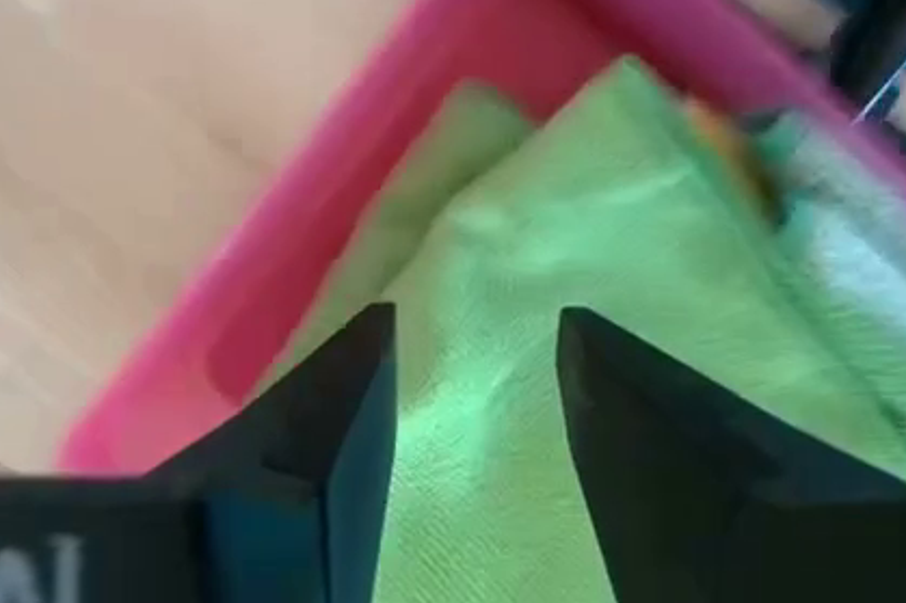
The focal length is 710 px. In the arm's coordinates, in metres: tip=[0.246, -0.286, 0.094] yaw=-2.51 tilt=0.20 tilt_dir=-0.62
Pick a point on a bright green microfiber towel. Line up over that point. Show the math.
Bright green microfiber towel: pixel (591, 277)
Where the gripper would land: (472, 271)
Offset right in the picture ≈ 0.027 m
Offset up in the picture ≈ -0.001 m
Picture right, in the arm's axes = (cos(yaw), sin(yaw)) = (cos(-2.51), sin(-2.51)) = (-0.807, -0.590)
Picture up, in the arm's axes = (-sin(yaw), cos(yaw)) = (0.590, -0.807)
Move = offset right × picture right + offset up × picture up = 0.027 × (-0.807, -0.590) + (-0.001) × (0.590, -0.807) = (-0.022, -0.015) m
Target = tip + move = (0.246, -0.286) + (-0.022, -0.015) = (0.224, -0.301) m
Length of the move = √((-0.022)² + (-0.015)²) = 0.027 m
Lined up already (within 0.02 m)? 0.027 ≥ 0.02, so no
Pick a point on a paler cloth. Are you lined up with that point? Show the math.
Paler cloth: pixel (894, 312)
Where the gripper would land: (472, 271)
Offset right in the picture ≈ 0.087 m
Offset up in the picture ≈ -0.004 m
Picture right, in the arm's axes = (cos(yaw), sin(yaw)) = (cos(-2.51), sin(-2.51)) = (-0.807, -0.590)
Picture up, in the arm's axes = (-sin(yaw), cos(yaw)) = (0.590, -0.807)
Move = offset right × picture right + offset up × picture up = 0.087 × (-0.807, -0.590) + (-0.004) × (0.590, -0.807) = (-0.073, -0.048) m
Target = tip + move = (0.246, -0.286) + (-0.073, -0.048) = (0.173, -0.334) m
Length of the move = √((-0.073)² + (-0.048)²) = 0.087 m
Lined up (within 0.02 m)? 0.087 ≥ 0.02, so no
